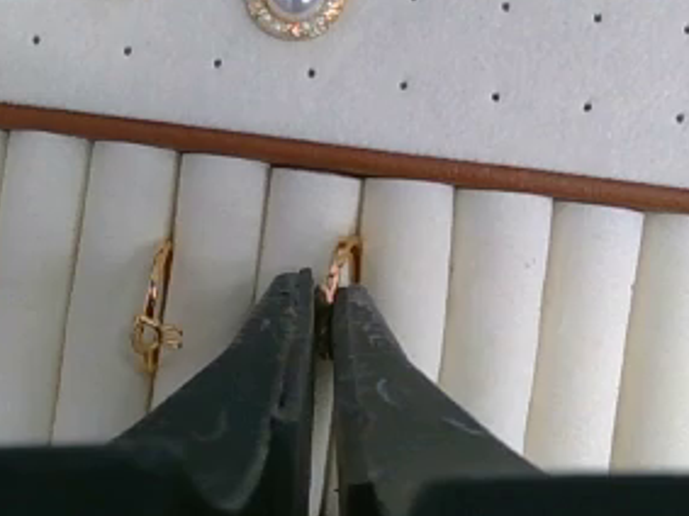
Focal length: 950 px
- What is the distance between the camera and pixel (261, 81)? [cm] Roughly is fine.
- 15cm
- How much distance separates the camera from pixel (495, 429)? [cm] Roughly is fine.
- 15cm
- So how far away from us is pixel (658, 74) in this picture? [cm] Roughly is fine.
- 15cm
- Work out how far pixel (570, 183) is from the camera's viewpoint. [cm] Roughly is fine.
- 15cm
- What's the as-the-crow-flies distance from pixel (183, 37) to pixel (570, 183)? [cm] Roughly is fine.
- 7cm
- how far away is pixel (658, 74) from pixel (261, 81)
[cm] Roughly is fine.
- 6cm
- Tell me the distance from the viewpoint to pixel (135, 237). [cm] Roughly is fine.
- 15cm
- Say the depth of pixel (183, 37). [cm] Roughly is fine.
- 15cm
